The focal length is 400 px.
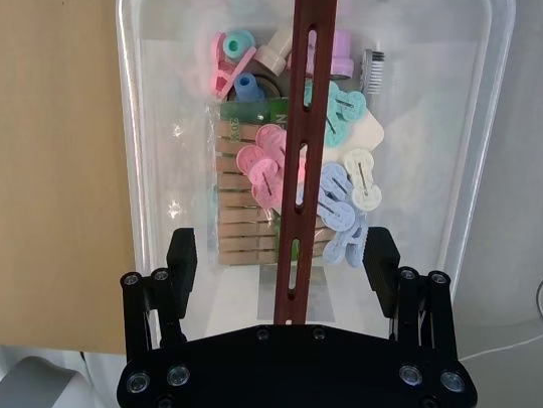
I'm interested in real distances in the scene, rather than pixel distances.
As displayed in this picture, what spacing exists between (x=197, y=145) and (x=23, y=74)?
7.97 inches

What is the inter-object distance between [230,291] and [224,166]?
0.452 ft

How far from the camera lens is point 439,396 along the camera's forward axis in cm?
10.7

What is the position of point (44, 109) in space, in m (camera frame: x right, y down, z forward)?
(-0.232, -0.097, 0.390)

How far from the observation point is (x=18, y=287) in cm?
45.8

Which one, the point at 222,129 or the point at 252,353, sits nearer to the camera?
the point at 252,353

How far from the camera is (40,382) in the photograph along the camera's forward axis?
507mm

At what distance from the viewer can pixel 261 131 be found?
1.027 feet

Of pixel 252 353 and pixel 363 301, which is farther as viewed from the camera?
pixel 363 301

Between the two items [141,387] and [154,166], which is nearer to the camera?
[141,387]

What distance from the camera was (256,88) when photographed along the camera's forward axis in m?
0.309

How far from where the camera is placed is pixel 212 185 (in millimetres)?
345

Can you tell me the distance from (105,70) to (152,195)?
13.4 cm

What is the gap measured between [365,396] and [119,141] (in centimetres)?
36.3

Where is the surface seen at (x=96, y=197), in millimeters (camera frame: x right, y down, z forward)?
(-190, -7, 418)

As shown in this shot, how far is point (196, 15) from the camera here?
318 mm

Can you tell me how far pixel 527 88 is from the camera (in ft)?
1.099
